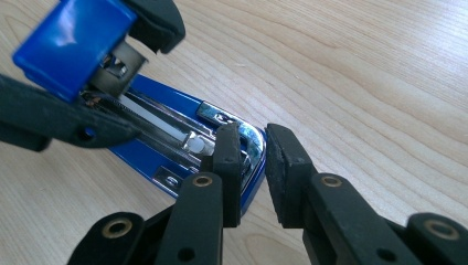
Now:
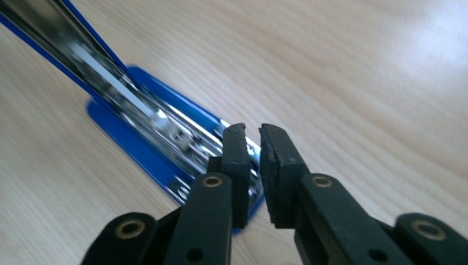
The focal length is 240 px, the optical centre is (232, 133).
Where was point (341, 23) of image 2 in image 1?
out of view
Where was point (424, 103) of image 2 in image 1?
[462, 79]
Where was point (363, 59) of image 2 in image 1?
[381, 35]
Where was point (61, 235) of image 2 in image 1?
[56, 242]
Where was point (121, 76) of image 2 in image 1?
moved
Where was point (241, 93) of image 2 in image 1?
[241, 84]
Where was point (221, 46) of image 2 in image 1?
[219, 37]
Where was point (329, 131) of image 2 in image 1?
[343, 120]
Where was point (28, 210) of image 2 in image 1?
[26, 216]
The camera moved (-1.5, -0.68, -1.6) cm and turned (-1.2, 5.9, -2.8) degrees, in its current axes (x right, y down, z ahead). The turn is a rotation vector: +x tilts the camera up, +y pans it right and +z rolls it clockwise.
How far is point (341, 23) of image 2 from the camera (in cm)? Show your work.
Match in image 1: out of view, so can't triangulate
Depth ≈ 19.3 cm
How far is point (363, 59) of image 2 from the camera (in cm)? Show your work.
Match in image 1: (381, 35)
Lens distortion: small
Without the rotation = (381, 35) rotated by (1.2, -5.9, 2.8) degrees = (354, 41)
Disparity in y = 41 − 59 = -18 px
Pixels from centre = 41 − 133 = -92 px
Depth = (focal length × move down − pixels from centre × move ahead) ÷ disparity = (240 × (-0.68) − (-92) × (-1.6)) ÷ (-18) = (-163.2 − 147.2) ÷ (-18) = -310.4 ÷ (-18) = 17.2 cm
